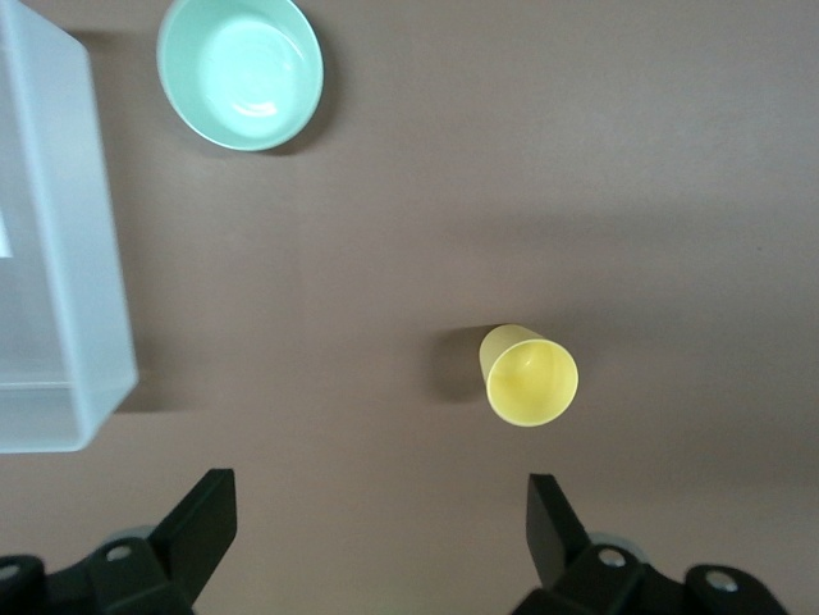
**Question:** How many mm is the cup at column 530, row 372 from the camera along each axis? The axes are x forward, y left, z up; give signed x, y, z.
**Answer:** 475, -112, -57

